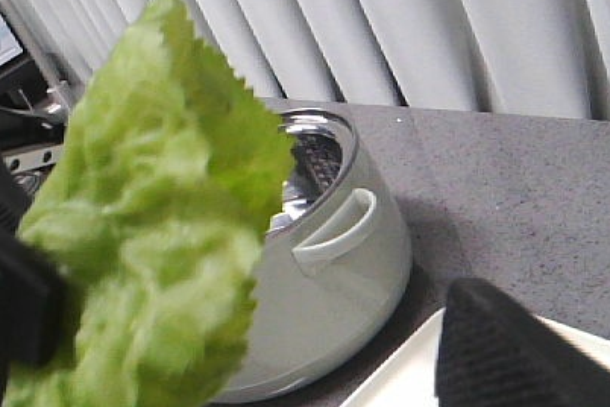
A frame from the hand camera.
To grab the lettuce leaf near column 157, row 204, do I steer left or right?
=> left
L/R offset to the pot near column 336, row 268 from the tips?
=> right by 8.0 centimetres
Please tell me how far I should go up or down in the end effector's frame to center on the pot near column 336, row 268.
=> down by 19.7 centimetres
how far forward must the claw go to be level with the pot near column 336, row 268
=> 35.5 centimetres
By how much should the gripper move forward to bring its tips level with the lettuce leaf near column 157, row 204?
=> 3.3 centimetres
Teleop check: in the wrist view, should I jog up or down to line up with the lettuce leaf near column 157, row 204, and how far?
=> up by 0.7 centimetres
